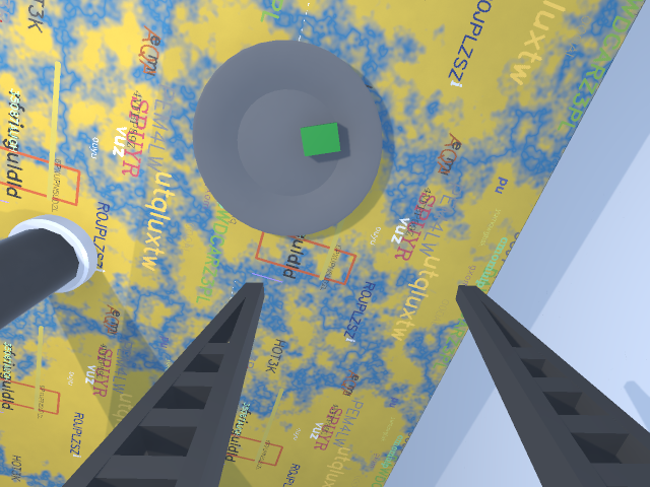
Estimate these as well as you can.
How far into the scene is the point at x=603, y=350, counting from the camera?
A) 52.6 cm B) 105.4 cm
A
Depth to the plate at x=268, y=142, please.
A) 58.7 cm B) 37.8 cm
B
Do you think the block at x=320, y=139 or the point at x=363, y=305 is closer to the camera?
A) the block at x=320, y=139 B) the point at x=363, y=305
A
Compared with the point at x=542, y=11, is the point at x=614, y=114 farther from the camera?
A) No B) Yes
B
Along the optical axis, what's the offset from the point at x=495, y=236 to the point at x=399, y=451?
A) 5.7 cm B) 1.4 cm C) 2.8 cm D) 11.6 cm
D
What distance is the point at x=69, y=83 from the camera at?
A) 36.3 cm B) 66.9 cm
A
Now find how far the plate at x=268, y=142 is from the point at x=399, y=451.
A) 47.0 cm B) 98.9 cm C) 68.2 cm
A
